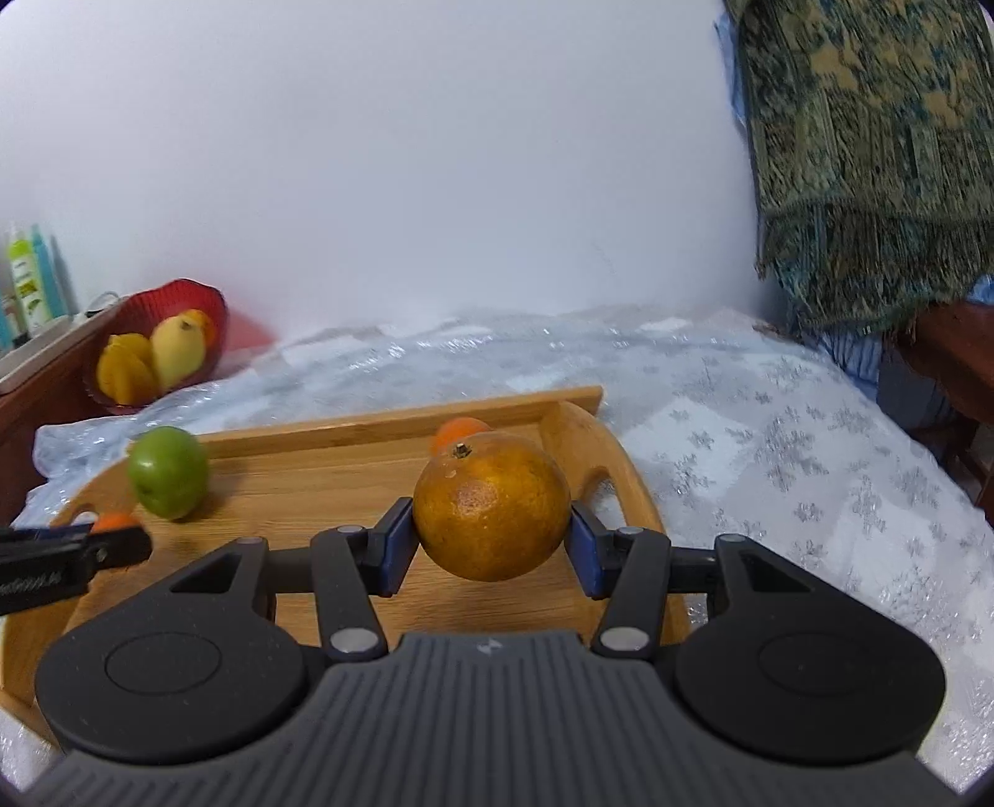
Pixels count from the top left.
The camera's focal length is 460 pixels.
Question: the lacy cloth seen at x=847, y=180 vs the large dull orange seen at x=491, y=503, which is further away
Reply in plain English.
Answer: Looking at the lacy cloth seen at x=847, y=180 and the large dull orange seen at x=491, y=503, the one further back is the lacy cloth.

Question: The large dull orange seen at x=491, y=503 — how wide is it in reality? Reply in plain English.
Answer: The true width of the large dull orange seen at x=491, y=503 is 43 millimeters.

